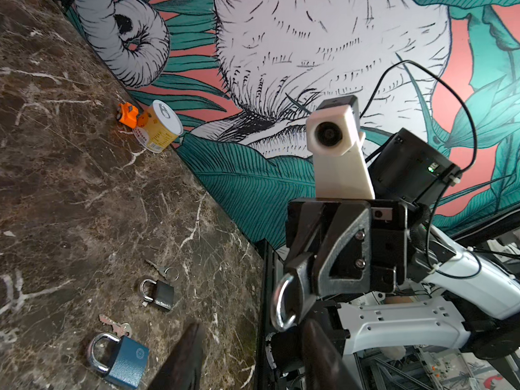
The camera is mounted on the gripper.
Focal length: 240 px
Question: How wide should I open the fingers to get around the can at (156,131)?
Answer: Roughly 90 millimetres.

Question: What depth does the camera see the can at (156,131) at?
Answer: 461 millimetres from the camera.

